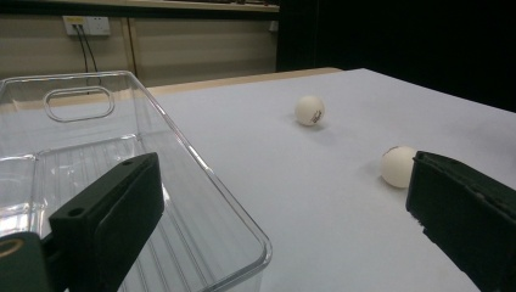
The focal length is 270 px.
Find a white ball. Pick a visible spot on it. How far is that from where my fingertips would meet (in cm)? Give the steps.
Where the fingertips would meet: pixel (280, 163), depth ≈ 11.4 cm
White ball: pixel (310, 105), depth ≈ 34.2 cm
Ahead = object depth − fingertip depth = 34.2 − 11.4 = 22.8 cm
Right of the fingertips ≈ 5.8 cm
Down from the fingertips ≈ -6.0 cm
Distance = √(ahead² + right² + down²) = √(22.8² + 5.8² + (-6.0)²) = 24.3 cm
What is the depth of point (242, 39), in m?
1.694
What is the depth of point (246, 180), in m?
0.249
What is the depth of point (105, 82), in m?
0.261
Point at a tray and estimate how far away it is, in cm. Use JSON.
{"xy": [83, 121], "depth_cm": 26.9}
